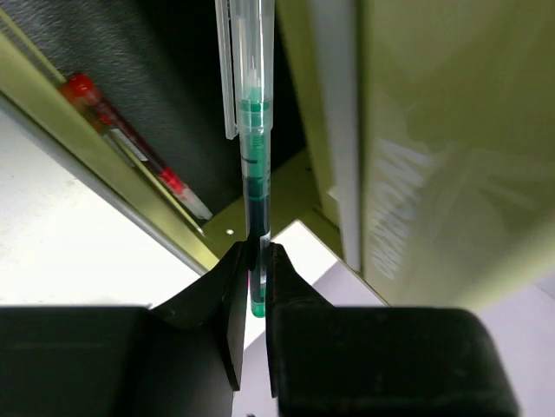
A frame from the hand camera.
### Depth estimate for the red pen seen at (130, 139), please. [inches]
8 inches

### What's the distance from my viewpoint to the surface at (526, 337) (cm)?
63 centimetres

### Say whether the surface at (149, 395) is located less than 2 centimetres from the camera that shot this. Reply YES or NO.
NO

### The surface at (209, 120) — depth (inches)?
9 inches

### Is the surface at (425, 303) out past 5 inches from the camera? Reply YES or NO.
YES

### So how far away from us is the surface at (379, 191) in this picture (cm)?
13 centimetres

